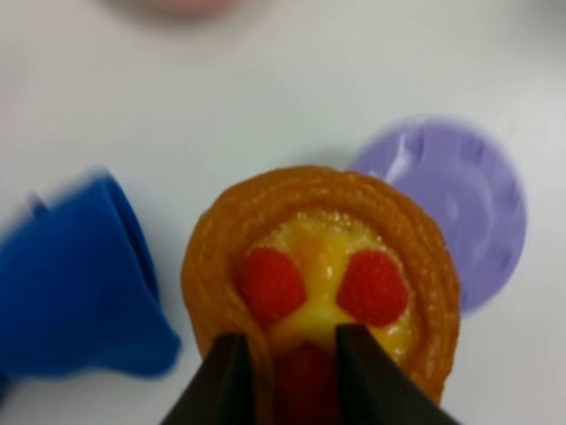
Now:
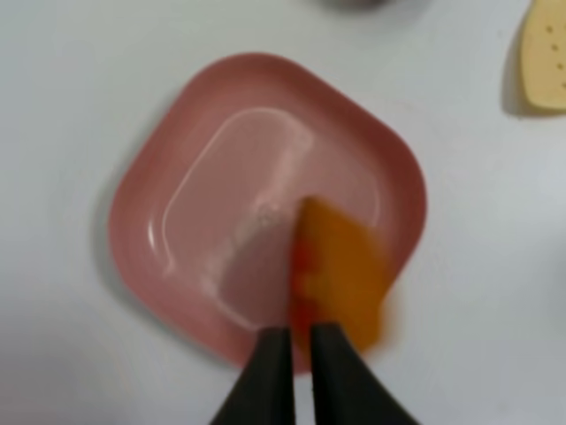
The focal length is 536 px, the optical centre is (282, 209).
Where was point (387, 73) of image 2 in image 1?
out of view
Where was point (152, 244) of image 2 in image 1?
out of view
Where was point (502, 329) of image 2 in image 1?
[439, 16]
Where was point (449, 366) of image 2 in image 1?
[380, 50]
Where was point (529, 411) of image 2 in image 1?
[455, 101]
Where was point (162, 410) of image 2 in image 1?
[70, 67]
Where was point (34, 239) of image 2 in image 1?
out of view
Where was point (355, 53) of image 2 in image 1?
out of view
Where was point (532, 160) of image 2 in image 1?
out of view
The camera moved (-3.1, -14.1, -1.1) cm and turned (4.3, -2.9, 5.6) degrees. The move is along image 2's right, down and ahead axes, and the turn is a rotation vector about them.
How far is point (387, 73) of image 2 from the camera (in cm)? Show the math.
Same point in image 1: out of view, so can't triangulate
Estimated depth ~ 28.8 cm
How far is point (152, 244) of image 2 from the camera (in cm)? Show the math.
Same point in image 1: out of view, so can't triangulate
Estimated depth ~ 28.4 cm
